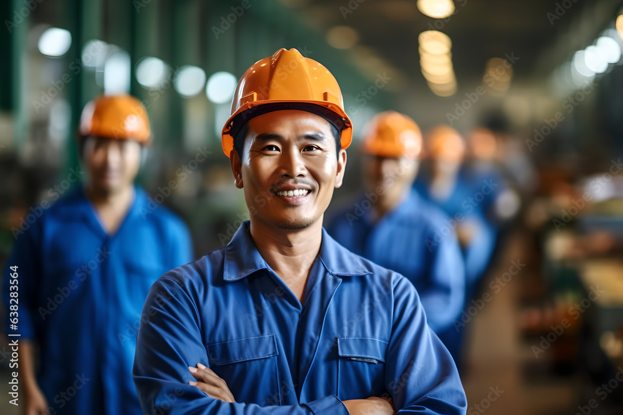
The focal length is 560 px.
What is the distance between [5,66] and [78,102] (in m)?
0.82

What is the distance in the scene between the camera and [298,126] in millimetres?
1373

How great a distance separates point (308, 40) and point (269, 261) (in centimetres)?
404

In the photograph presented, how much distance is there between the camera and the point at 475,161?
7262 millimetres

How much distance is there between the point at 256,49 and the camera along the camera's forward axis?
5.93m

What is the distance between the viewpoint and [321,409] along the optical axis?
1.31 m

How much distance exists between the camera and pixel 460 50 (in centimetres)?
921

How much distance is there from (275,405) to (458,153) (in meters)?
5.05

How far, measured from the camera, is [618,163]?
7.71 m

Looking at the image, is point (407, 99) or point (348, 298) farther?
point (407, 99)

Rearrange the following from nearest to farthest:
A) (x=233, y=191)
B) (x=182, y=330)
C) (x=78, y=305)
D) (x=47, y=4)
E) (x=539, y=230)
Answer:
1. (x=182, y=330)
2. (x=78, y=305)
3. (x=47, y=4)
4. (x=233, y=191)
5. (x=539, y=230)

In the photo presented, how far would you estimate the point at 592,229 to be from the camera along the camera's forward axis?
700 centimetres

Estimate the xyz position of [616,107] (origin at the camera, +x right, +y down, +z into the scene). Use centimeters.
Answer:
(411, -135, 757)

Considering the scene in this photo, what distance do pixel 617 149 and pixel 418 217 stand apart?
608cm

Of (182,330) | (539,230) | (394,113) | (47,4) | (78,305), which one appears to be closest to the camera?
(182,330)

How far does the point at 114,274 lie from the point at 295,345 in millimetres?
1431

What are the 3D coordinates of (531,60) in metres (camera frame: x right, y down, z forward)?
(4.09, -2.73, 10.45)

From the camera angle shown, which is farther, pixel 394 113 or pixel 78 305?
pixel 394 113

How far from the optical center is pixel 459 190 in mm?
5809

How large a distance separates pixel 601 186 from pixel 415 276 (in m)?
6.02

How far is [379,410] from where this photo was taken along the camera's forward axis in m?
1.34

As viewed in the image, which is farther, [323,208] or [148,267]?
[148,267]

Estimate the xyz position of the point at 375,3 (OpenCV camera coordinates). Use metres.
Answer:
(0.81, -2.60, 7.16)
